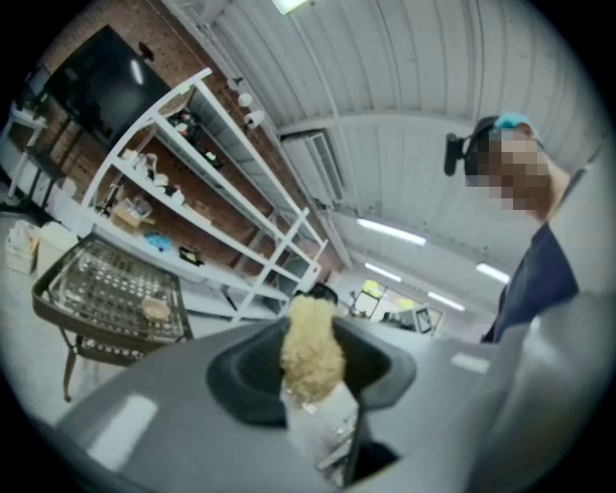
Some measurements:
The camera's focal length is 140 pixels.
Q1. What distance separates point 257,212 from the camera?
A1. 1.40 meters

Q2. How far away does point 414,220 sit from the point where this was shot?
A2. 1.93 meters

Q3. Tell me how far into the scene point 272,298 sits, measured from the camera.
A3. 2.57 meters

Q4. Point 250,276 vs point 218,174: how much deeper into the scene is the first?
A4. 1.28 meters

Q5. Guess how far point 289,227 is from the lens.
A5. 2.60 meters

Q6. Estimate depth: point 391,269.
A6. 3.51 meters

Q7. Point 250,276 is how far from point 289,227?
A7. 1.09 meters

Q8. Measure the straight-line distance from point 391,269 to point 414,220.
A8. 1.95 meters

